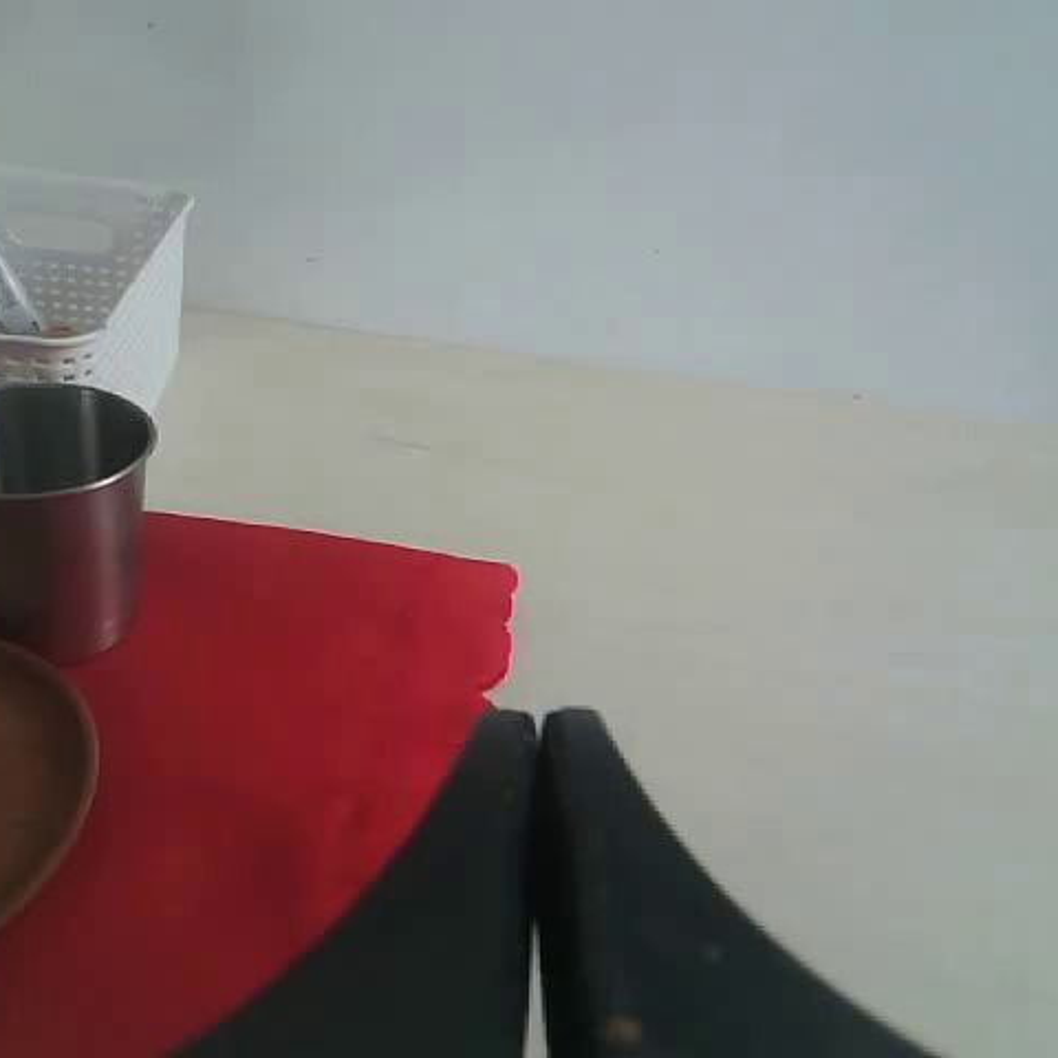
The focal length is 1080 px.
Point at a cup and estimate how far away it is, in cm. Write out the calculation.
Position in the image: (34, 468)
Edge pixels: (8, 638), (38, 384)
Size in pixels = √((38 - 8)² + (638 - 384)²) = 256 px
True size ≈ 9.3 cm
Depth = focal length · true size / size in pixels = 1080 · 9.3 / 256 = 39.2 cm
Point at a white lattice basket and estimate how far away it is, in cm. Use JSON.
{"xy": [91, 247], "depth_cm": 61.5}
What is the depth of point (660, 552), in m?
0.52
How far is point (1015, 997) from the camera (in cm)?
33.5
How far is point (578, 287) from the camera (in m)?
0.68
